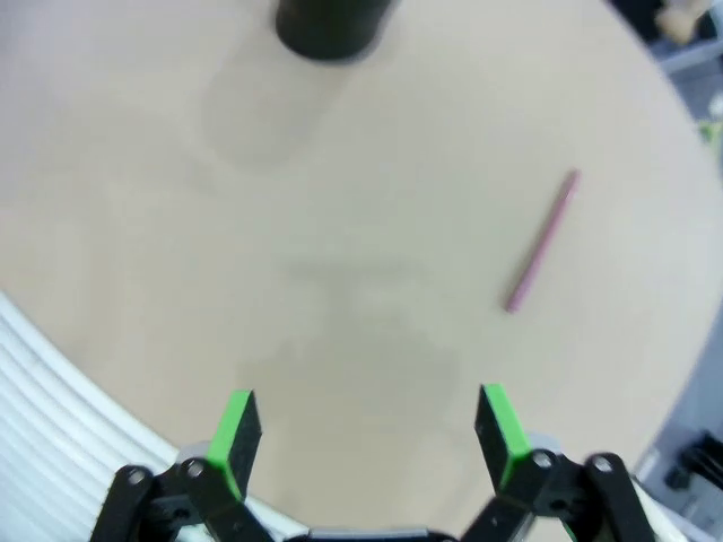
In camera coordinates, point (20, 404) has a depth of 25.9 centimetres.
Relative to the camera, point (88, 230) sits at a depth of 24.4 centimetres.
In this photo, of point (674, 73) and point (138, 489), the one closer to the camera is point (138, 489).
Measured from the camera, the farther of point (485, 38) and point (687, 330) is point (687, 330).
